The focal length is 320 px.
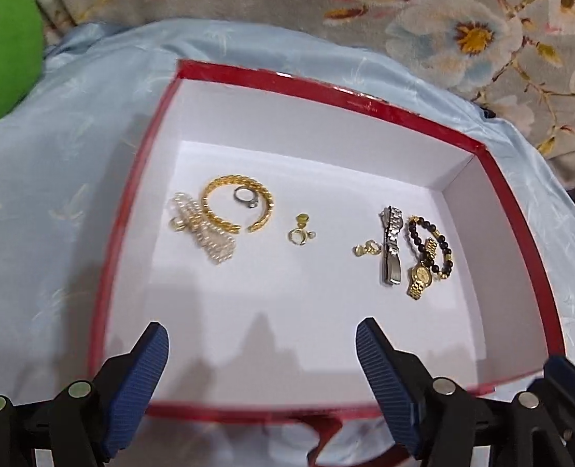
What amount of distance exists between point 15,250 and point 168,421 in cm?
17.6

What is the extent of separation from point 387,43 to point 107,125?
397 mm

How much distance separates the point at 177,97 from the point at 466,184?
12.62 inches

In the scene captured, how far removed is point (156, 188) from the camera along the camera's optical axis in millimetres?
214

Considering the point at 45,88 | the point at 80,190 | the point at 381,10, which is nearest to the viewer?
the point at 80,190

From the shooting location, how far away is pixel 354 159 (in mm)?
327

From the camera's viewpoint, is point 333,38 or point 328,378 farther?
point 333,38

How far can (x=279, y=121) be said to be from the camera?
28.3 cm

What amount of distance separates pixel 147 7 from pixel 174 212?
0.313 m

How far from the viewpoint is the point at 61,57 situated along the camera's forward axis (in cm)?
32.4

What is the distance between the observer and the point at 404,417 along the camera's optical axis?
0.070m

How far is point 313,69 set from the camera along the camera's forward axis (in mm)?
364

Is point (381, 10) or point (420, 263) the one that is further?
point (381, 10)

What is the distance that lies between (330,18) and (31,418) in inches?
19.05

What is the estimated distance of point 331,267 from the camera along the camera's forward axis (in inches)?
10.33

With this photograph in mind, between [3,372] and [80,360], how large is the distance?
6.4 centimetres

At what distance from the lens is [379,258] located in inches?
11.14

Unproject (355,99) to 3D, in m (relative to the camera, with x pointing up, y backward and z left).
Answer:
(0.120, -0.265, -0.063)

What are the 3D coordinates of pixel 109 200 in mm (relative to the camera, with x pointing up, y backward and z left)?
(28, -235, 147)

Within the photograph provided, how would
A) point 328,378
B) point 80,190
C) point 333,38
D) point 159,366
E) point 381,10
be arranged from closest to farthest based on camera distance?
point 159,366
point 328,378
point 80,190
point 381,10
point 333,38

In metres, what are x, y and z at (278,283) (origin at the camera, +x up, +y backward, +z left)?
(-0.038, -0.240, 0.006)

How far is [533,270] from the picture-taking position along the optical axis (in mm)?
233

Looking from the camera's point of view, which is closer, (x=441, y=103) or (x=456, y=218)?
(x=456, y=218)
